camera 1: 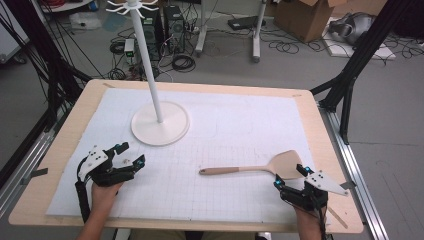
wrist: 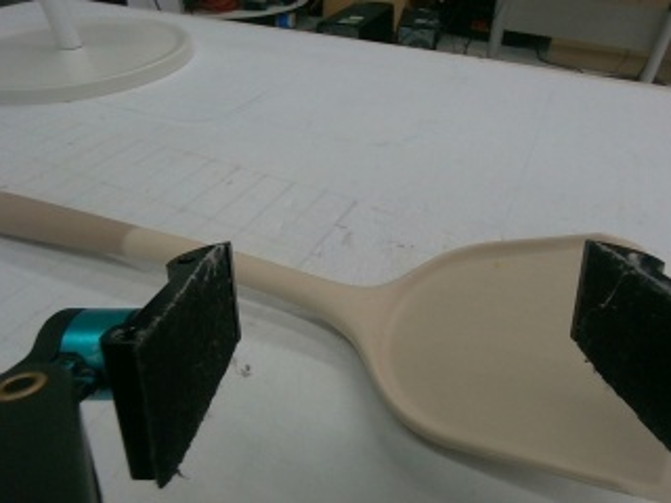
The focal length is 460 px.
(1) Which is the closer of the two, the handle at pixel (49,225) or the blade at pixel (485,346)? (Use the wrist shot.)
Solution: Between the handle at pixel (49,225) and the blade at pixel (485,346), the lens is nearest to the blade.
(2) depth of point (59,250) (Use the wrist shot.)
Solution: The estimated depth of point (59,250) from the camera is 0.218 m.
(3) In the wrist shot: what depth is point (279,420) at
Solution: Point (279,420) appears at a camera distance of 0.149 m.
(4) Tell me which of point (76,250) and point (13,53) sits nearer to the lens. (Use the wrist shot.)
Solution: Depth-wise, of point (76,250) and point (13,53), the nearer is point (76,250).
